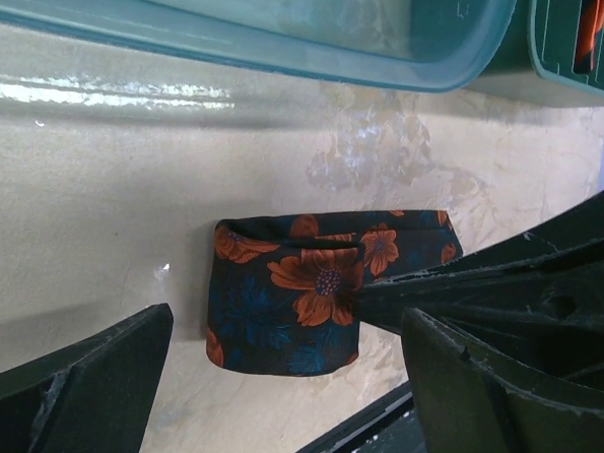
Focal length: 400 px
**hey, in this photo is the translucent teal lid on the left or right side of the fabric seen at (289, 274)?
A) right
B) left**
A) right

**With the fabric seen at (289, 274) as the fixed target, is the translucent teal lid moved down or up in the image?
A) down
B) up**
A) down

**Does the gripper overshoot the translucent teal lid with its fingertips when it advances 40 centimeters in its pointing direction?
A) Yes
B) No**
A) Yes

